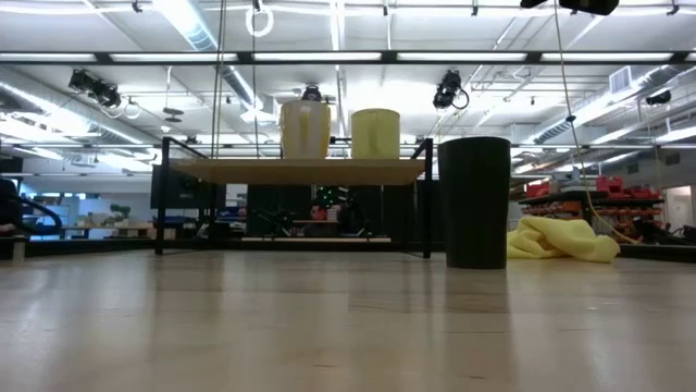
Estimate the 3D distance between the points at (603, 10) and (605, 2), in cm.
1.0
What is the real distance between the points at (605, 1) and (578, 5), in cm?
2.4
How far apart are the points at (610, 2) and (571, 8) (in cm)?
4.5
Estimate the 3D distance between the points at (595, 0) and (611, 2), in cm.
2.8
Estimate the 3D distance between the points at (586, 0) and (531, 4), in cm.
10.9
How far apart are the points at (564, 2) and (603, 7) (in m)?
0.039
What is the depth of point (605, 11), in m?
0.361
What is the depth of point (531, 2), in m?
0.317
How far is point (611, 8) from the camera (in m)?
0.353
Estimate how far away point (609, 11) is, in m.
0.358
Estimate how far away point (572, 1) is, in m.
0.386
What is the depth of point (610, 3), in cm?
34.9
